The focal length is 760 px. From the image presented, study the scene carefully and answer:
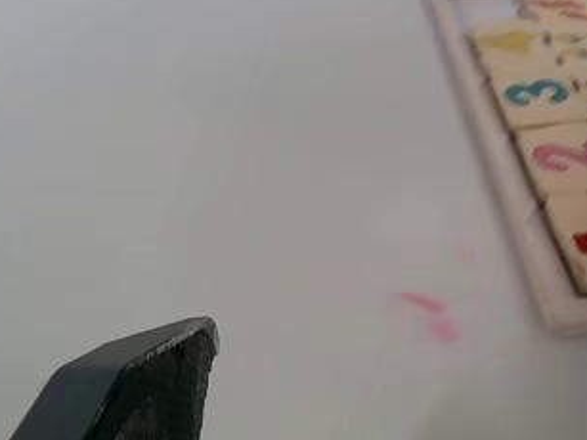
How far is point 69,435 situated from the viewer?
0.067 meters

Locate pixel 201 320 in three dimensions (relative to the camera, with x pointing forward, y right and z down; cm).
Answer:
(9.9, -1.2, 1.3)

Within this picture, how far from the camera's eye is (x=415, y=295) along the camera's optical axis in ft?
0.618

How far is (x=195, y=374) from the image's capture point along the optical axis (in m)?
0.095

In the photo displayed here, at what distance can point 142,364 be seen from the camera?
0.257 ft

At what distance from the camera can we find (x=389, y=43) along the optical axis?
29.3 centimetres

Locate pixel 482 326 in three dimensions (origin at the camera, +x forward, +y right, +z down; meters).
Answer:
(0.180, 0.046, 0.026)

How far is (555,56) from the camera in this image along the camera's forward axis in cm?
27.0

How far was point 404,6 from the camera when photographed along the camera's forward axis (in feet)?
1.043

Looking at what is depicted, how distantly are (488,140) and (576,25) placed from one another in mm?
88

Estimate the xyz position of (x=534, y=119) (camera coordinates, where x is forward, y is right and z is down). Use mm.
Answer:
(238, 78, -33)

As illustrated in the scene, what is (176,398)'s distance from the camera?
0.288 feet

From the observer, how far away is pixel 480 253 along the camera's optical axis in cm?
19.9

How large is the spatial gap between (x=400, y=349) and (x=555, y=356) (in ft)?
0.121
